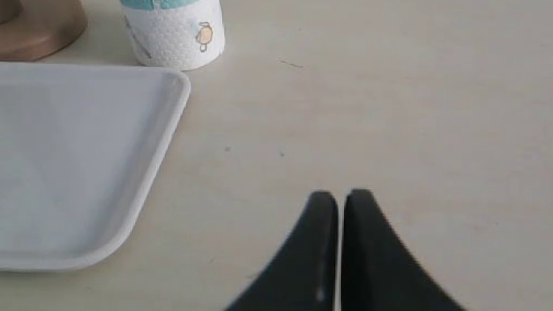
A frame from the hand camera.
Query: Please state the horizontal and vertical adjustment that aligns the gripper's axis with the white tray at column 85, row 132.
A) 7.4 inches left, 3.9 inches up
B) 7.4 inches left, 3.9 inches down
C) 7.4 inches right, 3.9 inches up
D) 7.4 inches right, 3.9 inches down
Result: B
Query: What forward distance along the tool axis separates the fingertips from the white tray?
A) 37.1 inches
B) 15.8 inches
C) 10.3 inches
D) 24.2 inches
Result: C
